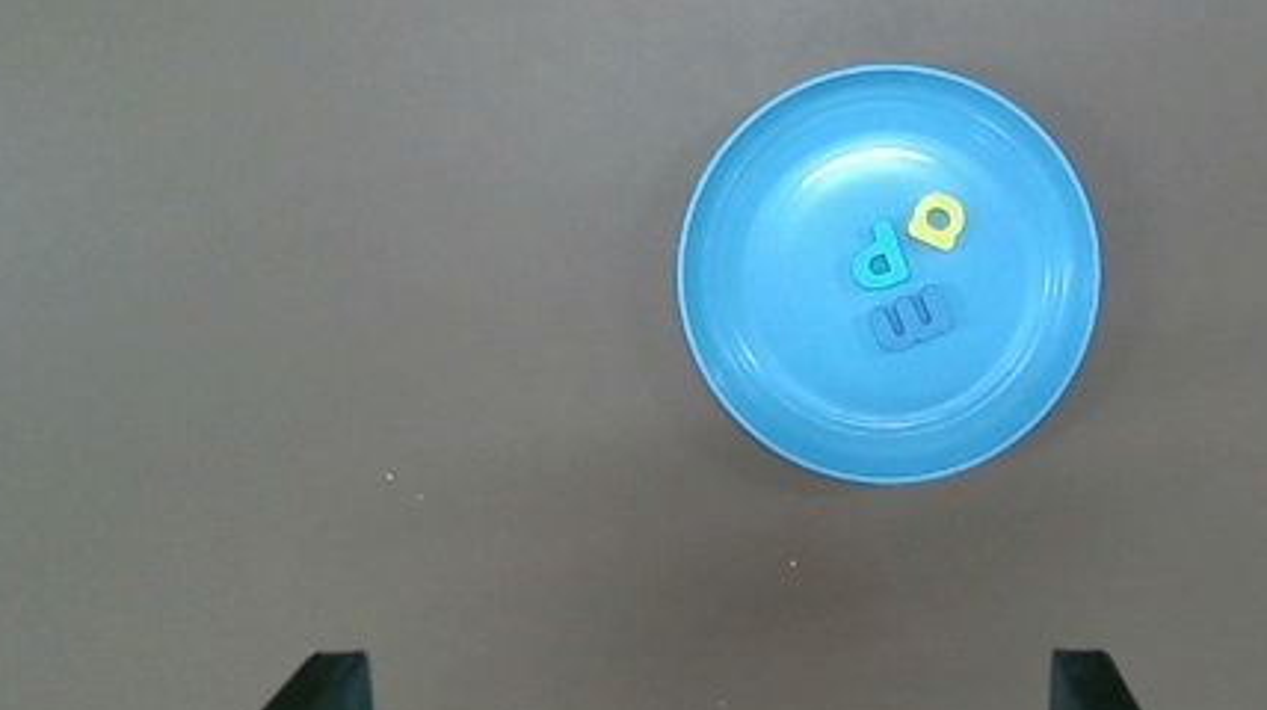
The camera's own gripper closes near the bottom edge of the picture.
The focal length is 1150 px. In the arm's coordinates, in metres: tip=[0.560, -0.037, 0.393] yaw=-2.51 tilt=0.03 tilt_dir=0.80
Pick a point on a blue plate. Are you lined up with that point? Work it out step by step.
Blue plate: at (886, 244)
Spot straight below the gripper: (788, 297)
Offset right in the image ≈ 0.047 m
Offset up in the image ≈ 0.025 m
Image right, in the arm's axes = (cos(yaw), sin(yaw)) = (cos(-2.51), sin(-2.51)) = (-0.807, -0.590)
Image up, in the arm's axes = (-sin(yaw), cos(yaw)) = (0.590, -0.807)
Move = offset right · image right + offset up · image up = 0.047 · (-0.807, -0.590) + 0.025 · (0.590, -0.807) = (-0.023, -0.048) m
Target = tip + move = (0.560, -0.037) + (-0.023, -0.048) = (0.537, -0.085) m
Length of the move = √((-0.023)² + (-0.048)²) = 0.053 m
Lined up (within 0.02 m)? 0.053 ≥ 0.02, so no
